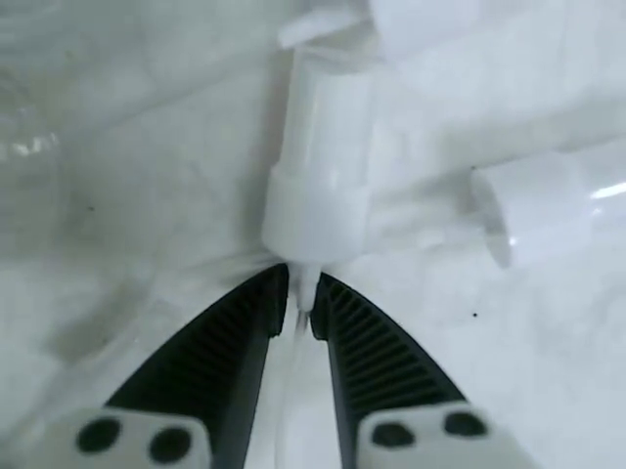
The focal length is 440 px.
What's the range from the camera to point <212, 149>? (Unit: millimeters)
Around 108 mm.
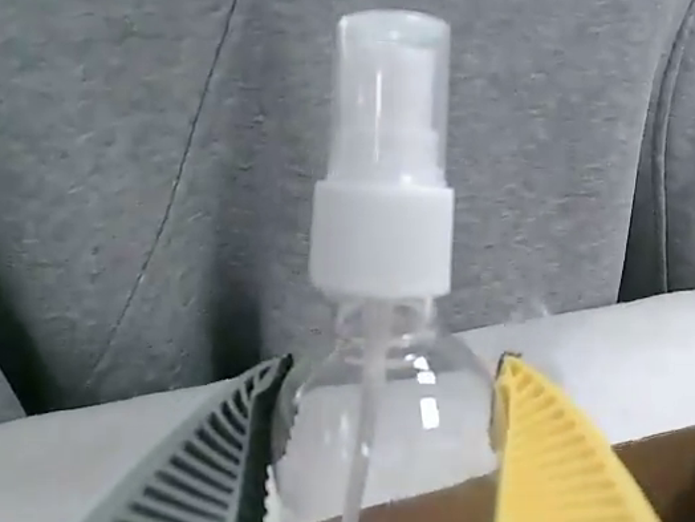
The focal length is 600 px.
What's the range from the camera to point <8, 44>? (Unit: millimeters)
Around 191 mm.
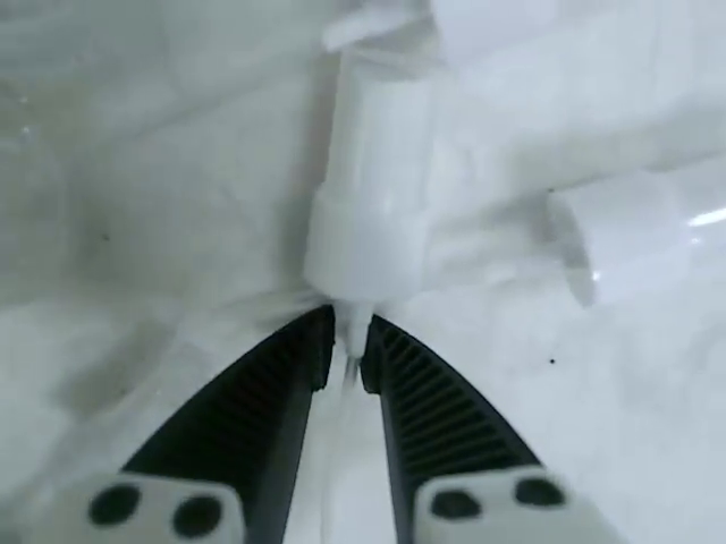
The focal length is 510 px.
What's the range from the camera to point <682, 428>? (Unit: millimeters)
Around 132 mm.
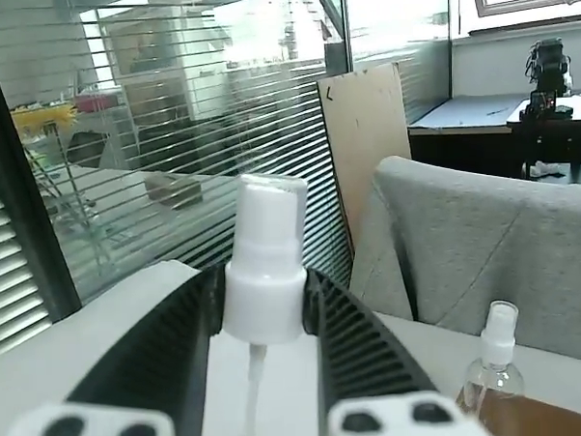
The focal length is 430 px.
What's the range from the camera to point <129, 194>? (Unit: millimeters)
Around 754 mm.
